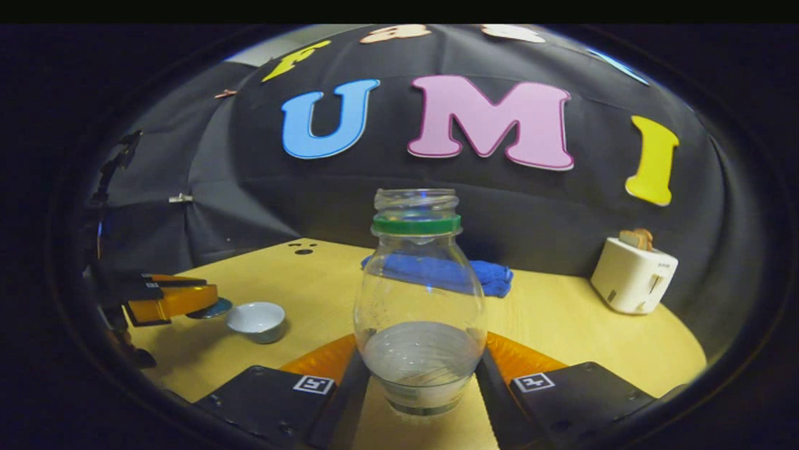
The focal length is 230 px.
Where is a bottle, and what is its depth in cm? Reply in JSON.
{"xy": [420, 327], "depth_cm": 8.7}
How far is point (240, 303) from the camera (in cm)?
27.5
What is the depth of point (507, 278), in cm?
40.2
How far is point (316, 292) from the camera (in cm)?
35.1
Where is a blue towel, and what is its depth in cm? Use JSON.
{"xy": [436, 271], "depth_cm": 8.8}
